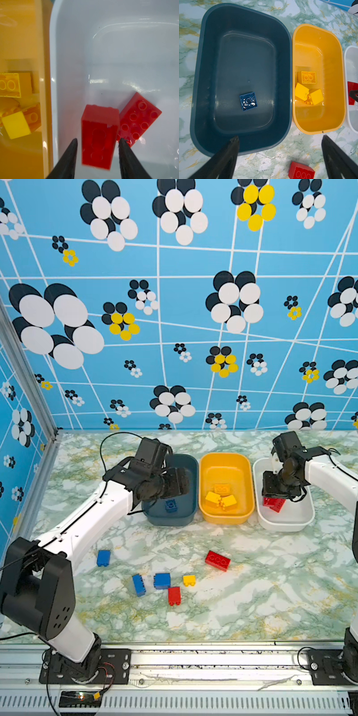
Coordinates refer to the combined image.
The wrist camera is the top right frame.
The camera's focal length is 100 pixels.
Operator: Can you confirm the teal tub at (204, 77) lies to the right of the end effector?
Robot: nope
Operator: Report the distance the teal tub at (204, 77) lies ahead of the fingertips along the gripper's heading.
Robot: 96 millimetres.
